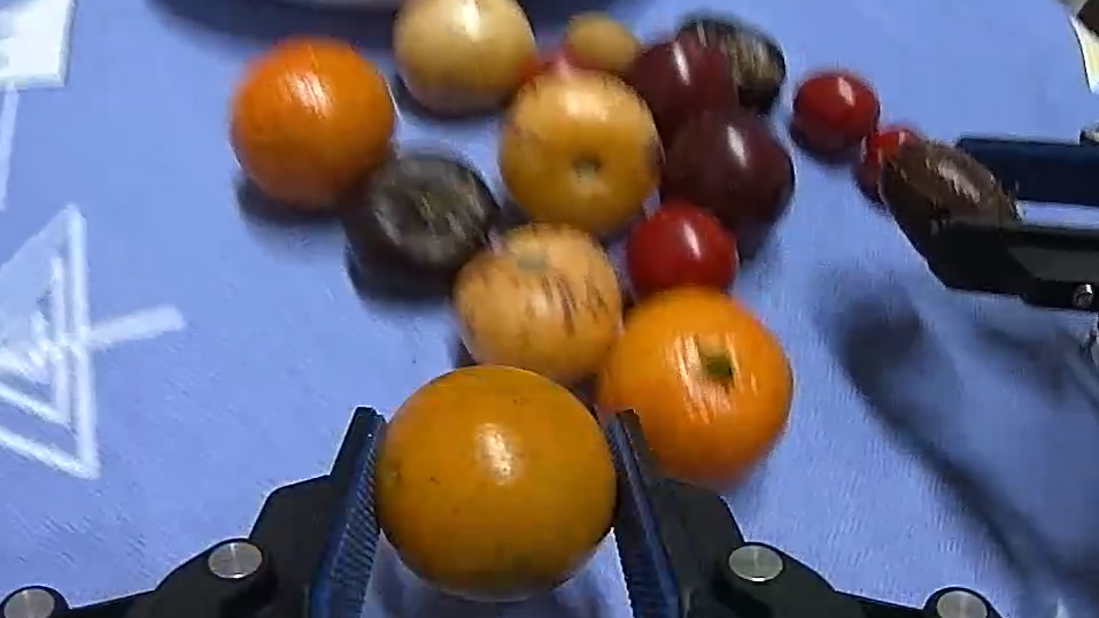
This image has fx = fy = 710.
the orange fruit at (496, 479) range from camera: 94 millimeters
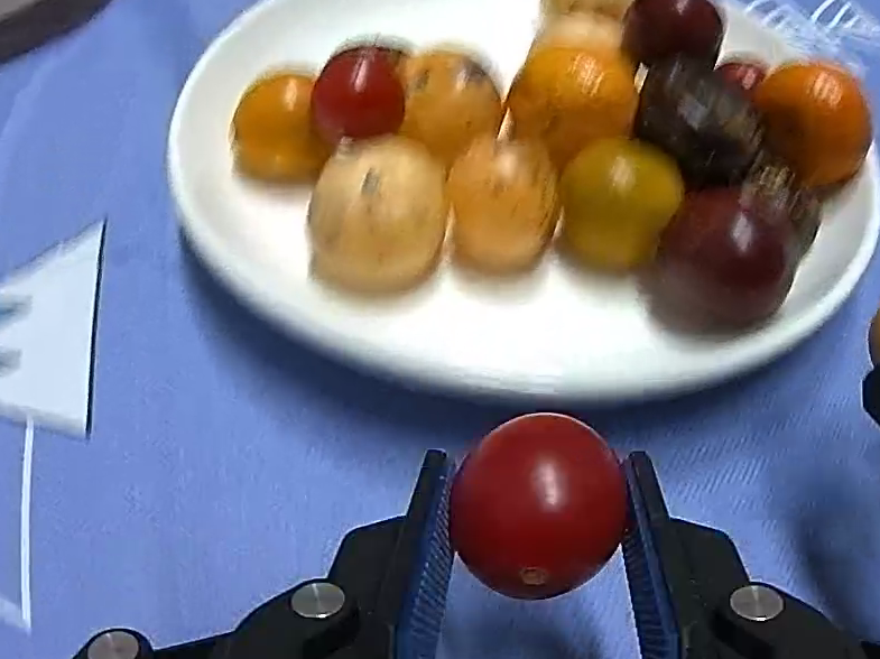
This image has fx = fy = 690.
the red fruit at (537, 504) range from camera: 100 millimeters
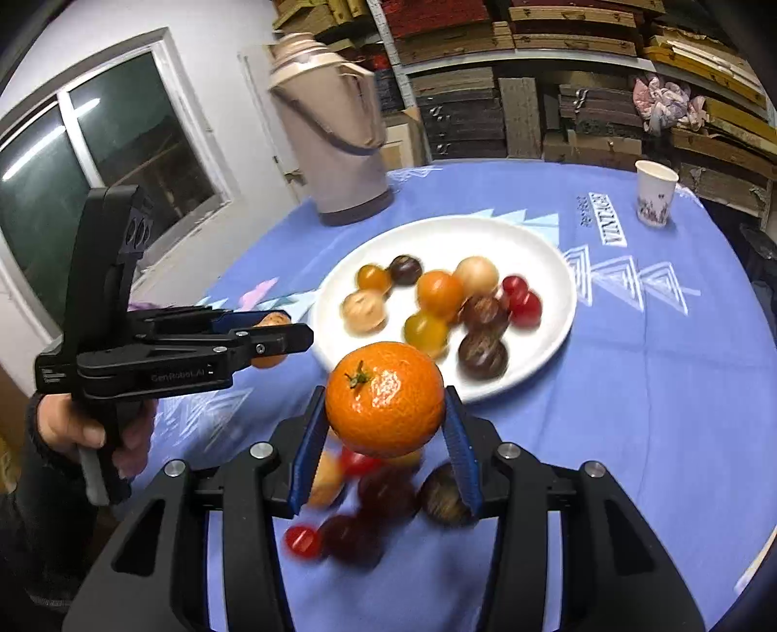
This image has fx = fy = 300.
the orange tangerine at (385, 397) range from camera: 98 millimeters
